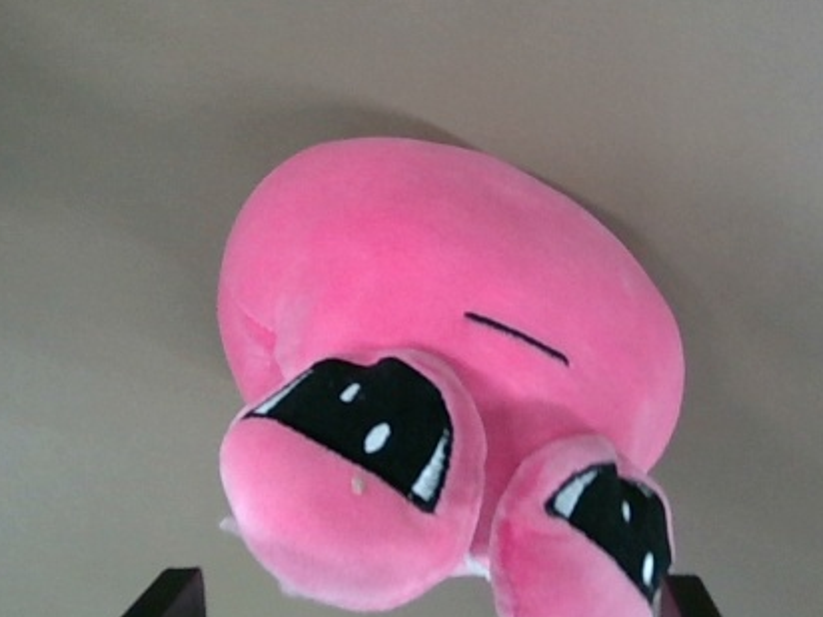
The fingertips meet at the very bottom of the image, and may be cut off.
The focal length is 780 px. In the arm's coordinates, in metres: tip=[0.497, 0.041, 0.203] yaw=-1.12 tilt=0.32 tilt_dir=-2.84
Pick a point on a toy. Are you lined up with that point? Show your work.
Toy: pixel (448, 406)
Spot straight below the gripper: (444, 564)
Error right in the picture ≈ -0.001 m
Error up in the picture ≈ 0.023 m
Picture right, in the arm's axes = (cos(yaw), sin(yaw)) = (cos(-1.12), sin(-1.12)) = (0.436, -0.900)
Picture up, in the arm's axes = (-sin(yaw), cos(yaw)) = (0.900, 0.436)
Move = error right · picture right + error up · picture up = -0.001 · (0.436, -0.900) + 0.023 · (0.900, 0.436) = (0.020, 0.011) m
Target = tip + move = (0.497, 0.041) + (0.020, 0.011) = (0.517, 0.052) m
Distance to move = √(0.020² + 0.011²) = 0.023 m
Lined up (within 0.02 m)? 0.023 ≥ 0.02, so no
